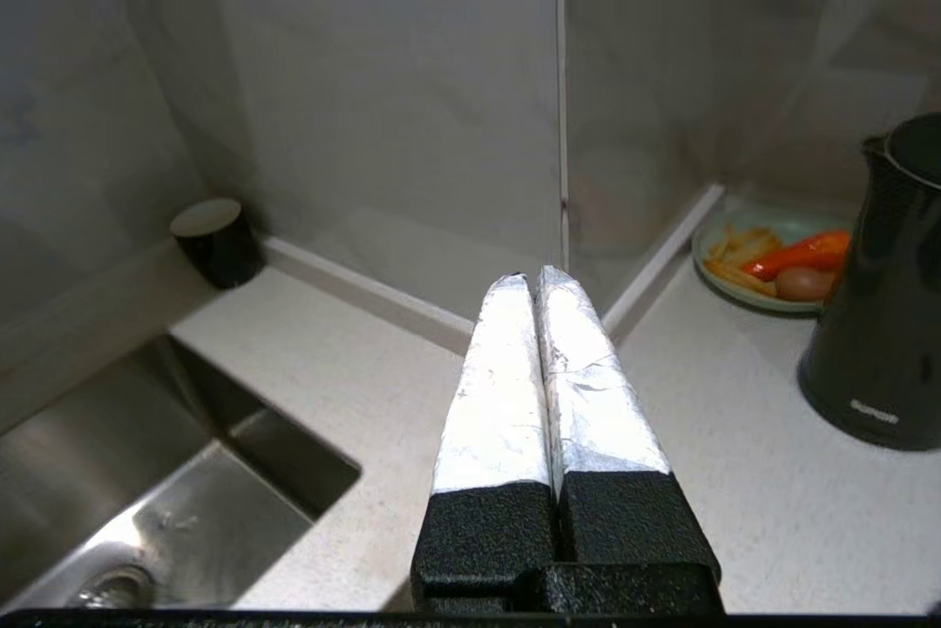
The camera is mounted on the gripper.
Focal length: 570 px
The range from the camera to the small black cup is 72.2 centimeters.
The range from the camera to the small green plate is 62.8 centimeters.
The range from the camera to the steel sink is 74.9 centimeters.
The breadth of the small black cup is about 8.7 centimeters.
